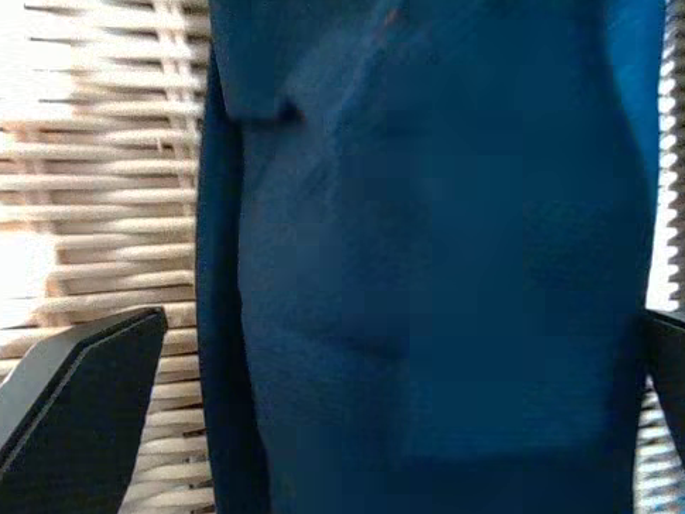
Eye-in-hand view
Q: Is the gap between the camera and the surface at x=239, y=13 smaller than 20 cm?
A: Yes.
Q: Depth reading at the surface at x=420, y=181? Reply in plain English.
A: That's 11.1 cm.
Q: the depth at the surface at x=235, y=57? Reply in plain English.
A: I'd say 11.9 cm.
